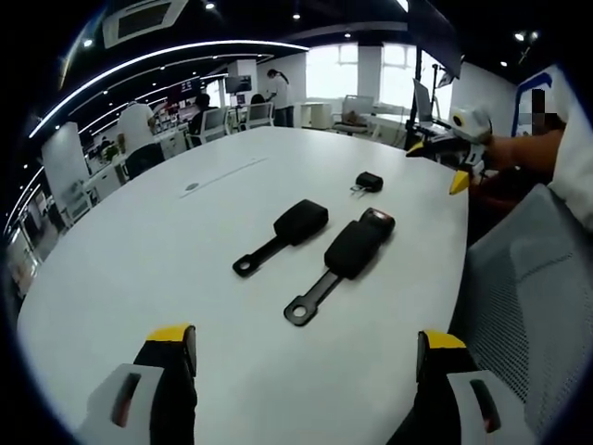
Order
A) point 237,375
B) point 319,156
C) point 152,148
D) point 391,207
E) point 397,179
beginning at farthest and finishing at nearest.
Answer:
1. point 152,148
2. point 319,156
3. point 397,179
4. point 391,207
5. point 237,375

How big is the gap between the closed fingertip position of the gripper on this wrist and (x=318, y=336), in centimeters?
7.7

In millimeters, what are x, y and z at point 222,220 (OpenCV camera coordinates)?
(-148, -30, 329)

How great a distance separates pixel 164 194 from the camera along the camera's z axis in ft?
1.439

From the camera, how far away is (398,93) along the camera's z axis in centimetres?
286.9

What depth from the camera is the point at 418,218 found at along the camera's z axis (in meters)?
0.321

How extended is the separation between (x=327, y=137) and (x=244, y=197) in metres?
0.537

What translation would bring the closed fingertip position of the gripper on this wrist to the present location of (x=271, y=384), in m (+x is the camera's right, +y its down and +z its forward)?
(-0.035, 0.077, 0.026)

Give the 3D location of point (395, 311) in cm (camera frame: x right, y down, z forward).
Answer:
(10.1, 8.5, 19.4)

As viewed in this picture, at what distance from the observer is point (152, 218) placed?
350mm

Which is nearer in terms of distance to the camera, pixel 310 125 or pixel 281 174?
pixel 281 174

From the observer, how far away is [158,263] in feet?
0.824

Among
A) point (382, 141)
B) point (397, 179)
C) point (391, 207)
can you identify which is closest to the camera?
point (391, 207)

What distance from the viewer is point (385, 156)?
1.906 feet

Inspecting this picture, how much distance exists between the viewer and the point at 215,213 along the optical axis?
344 millimetres

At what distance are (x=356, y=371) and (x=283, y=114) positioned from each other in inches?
139.59

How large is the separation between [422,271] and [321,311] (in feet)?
0.493

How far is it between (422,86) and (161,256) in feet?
4.076

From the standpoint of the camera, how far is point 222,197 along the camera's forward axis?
0.392m

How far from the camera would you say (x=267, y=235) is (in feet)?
0.961

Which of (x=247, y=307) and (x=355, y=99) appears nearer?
(x=247, y=307)

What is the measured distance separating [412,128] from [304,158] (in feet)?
2.258

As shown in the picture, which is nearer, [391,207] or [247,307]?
[247,307]

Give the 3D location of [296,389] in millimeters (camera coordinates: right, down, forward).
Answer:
(-8, 138, 138)

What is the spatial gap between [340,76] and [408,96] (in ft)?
5.459

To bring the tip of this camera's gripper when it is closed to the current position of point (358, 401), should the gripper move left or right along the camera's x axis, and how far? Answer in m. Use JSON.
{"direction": "right", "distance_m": 0.043}

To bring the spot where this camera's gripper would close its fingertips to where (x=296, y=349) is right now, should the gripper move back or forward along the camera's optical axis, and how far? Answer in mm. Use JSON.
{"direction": "forward", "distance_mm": 55}
